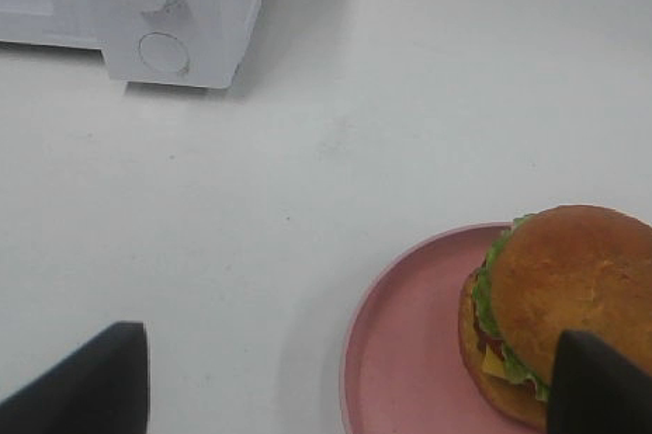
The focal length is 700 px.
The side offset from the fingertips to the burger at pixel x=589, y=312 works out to 0.10 meters to the right.
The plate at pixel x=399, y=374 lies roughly 0.27 meters from the fingertips.
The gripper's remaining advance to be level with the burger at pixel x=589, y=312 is 0.16 meters.
